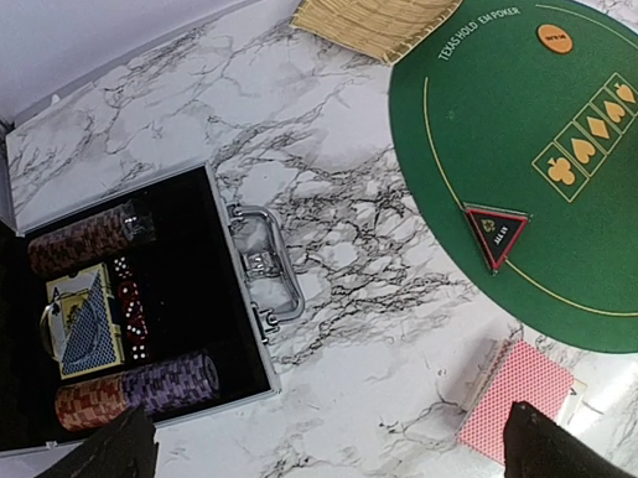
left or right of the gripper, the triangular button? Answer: From the hand's current position, the triangular button is to the right.
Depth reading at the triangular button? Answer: The camera sees the triangular button at a depth of 13.9 inches.
